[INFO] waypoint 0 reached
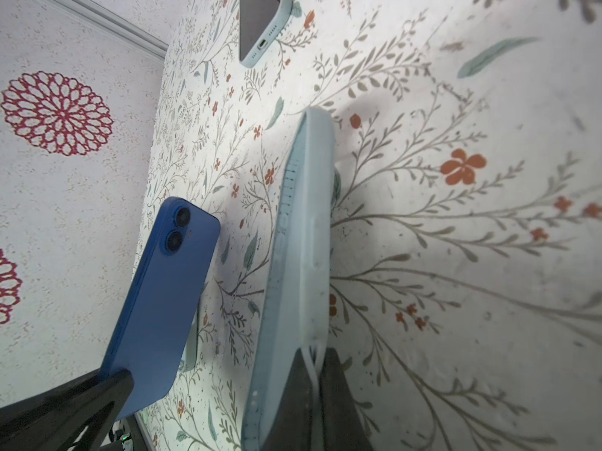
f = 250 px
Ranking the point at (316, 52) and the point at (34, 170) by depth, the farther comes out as the point at (34, 170).
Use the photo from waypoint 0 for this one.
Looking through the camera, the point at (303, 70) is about 7 inches away.
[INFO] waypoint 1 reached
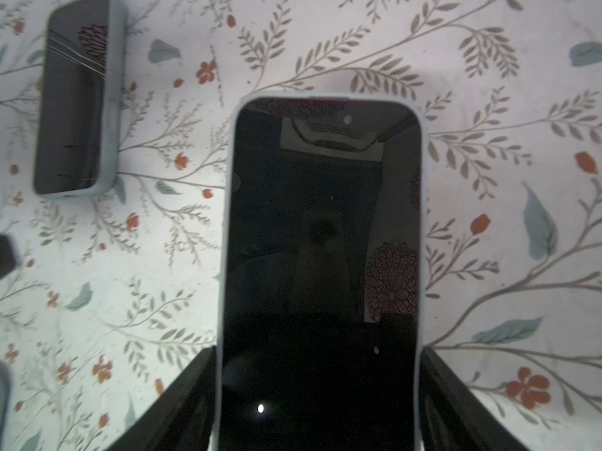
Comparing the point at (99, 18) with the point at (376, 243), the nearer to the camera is the point at (376, 243).
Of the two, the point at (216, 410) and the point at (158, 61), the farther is the point at (158, 61).
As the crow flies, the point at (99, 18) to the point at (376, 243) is 10 inches.
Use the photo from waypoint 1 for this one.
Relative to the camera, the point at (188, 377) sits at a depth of 3 inches.
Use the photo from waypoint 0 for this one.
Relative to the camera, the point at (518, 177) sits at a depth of 3 inches.
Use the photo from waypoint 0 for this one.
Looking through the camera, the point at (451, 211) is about 4 inches away.
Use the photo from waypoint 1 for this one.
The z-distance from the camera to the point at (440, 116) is 5 inches.
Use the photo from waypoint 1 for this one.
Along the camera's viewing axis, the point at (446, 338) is 5 inches out.
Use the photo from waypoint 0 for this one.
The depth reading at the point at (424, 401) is 4 inches.
